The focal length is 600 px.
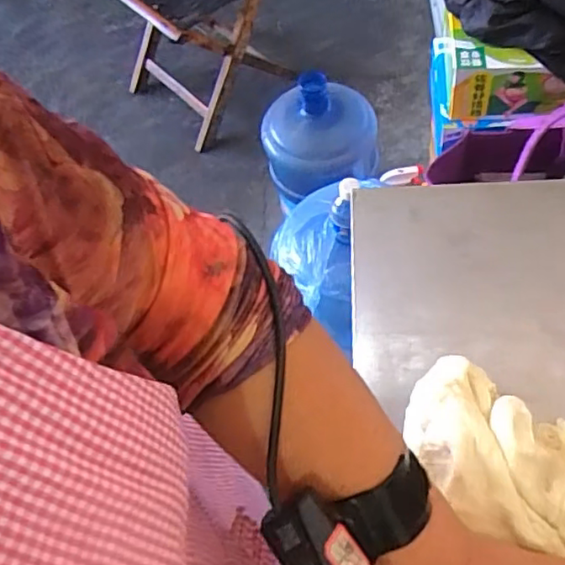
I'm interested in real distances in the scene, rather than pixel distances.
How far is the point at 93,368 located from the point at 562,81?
31.07 inches

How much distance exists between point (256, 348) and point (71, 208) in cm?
12.2

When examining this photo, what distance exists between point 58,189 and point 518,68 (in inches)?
28.18

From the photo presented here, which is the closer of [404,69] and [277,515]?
[277,515]

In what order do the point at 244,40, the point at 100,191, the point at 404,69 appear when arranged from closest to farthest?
the point at 100,191 < the point at 244,40 < the point at 404,69

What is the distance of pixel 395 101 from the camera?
5.355 ft

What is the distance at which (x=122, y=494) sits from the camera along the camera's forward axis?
234 mm

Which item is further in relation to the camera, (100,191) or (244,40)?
(244,40)

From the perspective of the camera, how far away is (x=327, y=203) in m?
1.04

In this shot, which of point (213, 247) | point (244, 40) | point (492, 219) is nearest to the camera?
point (213, 247)

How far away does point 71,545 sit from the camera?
21.8 centimetres

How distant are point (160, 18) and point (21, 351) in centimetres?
125.2

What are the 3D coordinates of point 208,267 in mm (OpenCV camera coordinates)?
(-35, -9, 307)

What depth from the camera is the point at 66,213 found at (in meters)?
0.24

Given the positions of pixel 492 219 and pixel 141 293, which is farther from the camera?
pixel 492 219

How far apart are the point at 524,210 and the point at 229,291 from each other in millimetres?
351

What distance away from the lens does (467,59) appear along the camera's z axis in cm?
77.9

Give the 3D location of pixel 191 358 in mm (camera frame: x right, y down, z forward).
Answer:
(-44, 36, 320)

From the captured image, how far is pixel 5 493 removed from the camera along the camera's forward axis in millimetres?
203

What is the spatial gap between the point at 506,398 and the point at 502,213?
191 millimetres

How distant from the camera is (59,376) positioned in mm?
219

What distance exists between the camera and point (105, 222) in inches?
10.11

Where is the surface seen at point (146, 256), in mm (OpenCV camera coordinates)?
(-59, -13, 276)
